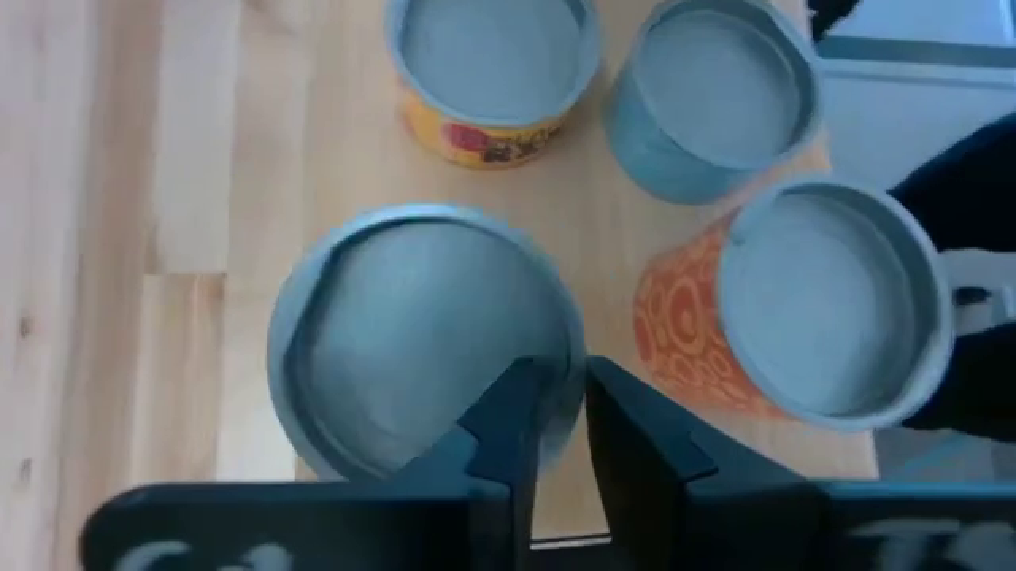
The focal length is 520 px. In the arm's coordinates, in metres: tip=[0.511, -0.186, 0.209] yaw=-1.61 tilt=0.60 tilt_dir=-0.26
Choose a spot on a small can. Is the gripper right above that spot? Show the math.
Small can: pixel (715, 103)
Going straight down, the gripper lands at: (560, 380)
Gap right in the image ≈ 0.058 m
Gap up in the image ≈ 0.087 m
Image right, in the arm's axes = (cos(yaw), sin(yaw)) = (cos(-1.61), sin(-1.61)) = (-0.039, -0.999)
Image up, in the arm's axes = (-sin(yaw), cos(yaw)) = (0.999, -0.039)
Move = gap right × image right + gap up × image up = 0.058 × (-0.039, -0.999) + 0.087 × (0.999, -0.039) = (0.085, -0.061) m
Goal = tip + move = (0.511, -0.186) + (0.085, -0.061) = (0.596, -0.247) m
Distance to move = √(0.085² + (-0.061)²) = 0.105 m
Lined up (within 0.02 m)? 0.105 ≥ 0.02, so no
